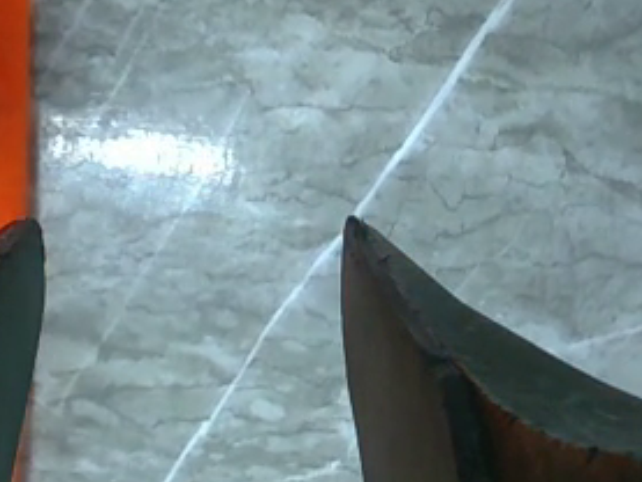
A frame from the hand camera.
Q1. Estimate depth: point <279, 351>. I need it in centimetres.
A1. Estimated at 27.0 centimetres.

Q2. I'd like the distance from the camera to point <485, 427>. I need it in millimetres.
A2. It's about 75 millimetres away.

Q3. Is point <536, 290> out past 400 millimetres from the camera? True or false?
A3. False.

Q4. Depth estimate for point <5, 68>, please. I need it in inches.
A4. 9.7 inches from the camera.

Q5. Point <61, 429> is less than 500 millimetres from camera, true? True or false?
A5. True.

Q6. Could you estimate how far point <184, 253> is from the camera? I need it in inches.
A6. 10.4 inches.

